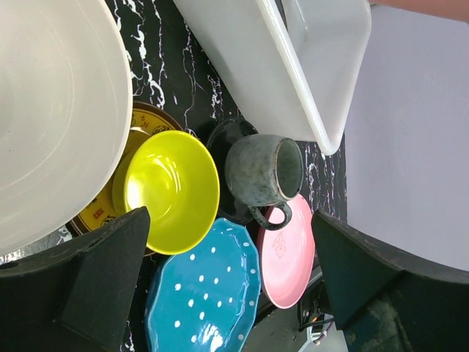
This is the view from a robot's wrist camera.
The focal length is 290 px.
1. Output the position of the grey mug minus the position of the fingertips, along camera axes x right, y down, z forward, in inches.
(1.4, -1.0, 7.2)
